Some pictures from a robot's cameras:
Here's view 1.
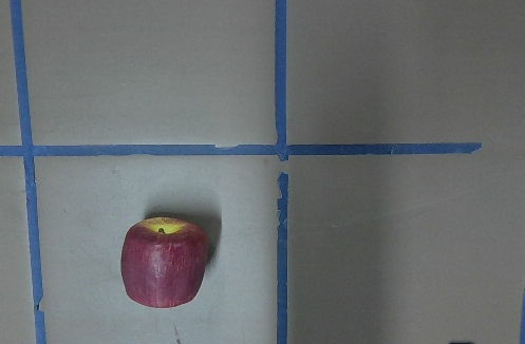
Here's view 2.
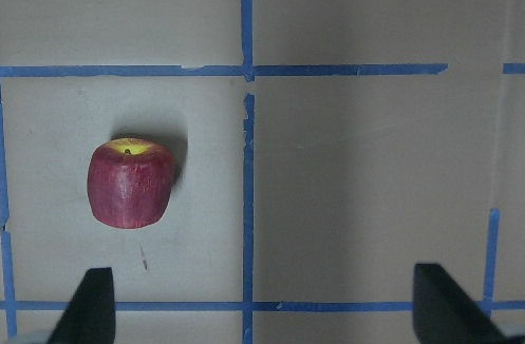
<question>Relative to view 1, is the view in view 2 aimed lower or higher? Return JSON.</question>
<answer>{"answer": "lower"}</answer>
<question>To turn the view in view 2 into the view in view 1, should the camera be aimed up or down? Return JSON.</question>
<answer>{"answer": "up"}</answer>
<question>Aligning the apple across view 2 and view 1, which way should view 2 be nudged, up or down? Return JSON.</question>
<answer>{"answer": "down"}</answer>
